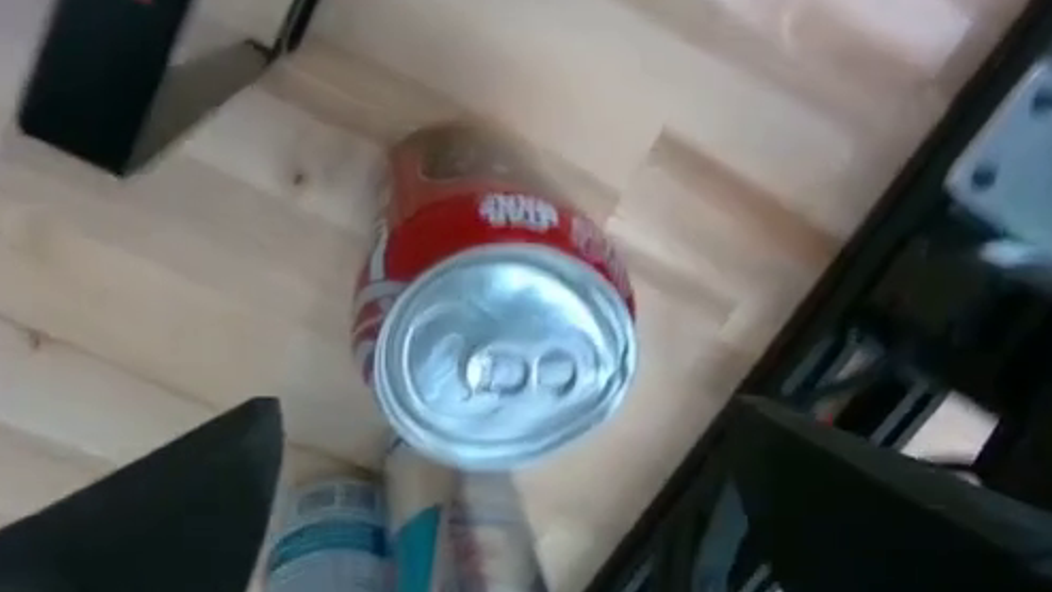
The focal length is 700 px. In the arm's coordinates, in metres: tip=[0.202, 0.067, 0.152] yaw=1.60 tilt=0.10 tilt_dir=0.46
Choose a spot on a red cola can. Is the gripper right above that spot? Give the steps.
Red cola can: at (501, 341)
Where the gripper would land: (499, 331)
Error right in the image ≈ 0.000 m
Error up in the image ≈ -0.003 m
Image right, in the arm's axes = (cos(yaw), sin(yaw)) = (cos(1.60), sin(1.60)) = (-0.029, 1.000)
Image up, in the arm's axes = (-sin(yaw), cos(yaw)) = (-1.000, -0.029)
Move = error right * image right + error up * image up = 0.000 * (-0.029, 1.000) + (-0.003) * (-1.000, -0.029) = (0.003, 0.000) m
Goal = tip + move = (0.202, 0.067) + (0.003, 0.000) = (0.205, 0.067) m
Distance to move = sqrt(0.003^2 + 0.000^2) = 0.003 m
Lined up (within 0.02 m)? 0.003 < 0.02, so yes
